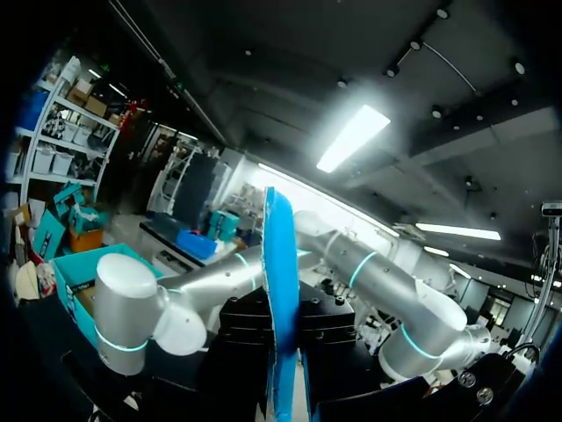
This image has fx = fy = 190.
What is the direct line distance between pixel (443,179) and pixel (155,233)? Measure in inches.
Looks like 166.4 in.
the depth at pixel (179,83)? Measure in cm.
It's roughly 241.0 cm from the lens.
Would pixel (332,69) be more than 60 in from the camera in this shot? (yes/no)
yes
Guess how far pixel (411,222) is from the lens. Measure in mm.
Estimated at 5304 mm.
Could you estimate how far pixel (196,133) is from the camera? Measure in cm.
It's 464.8 cm away.
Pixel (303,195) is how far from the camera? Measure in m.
Roughly 6.433 m from the viewpoint.
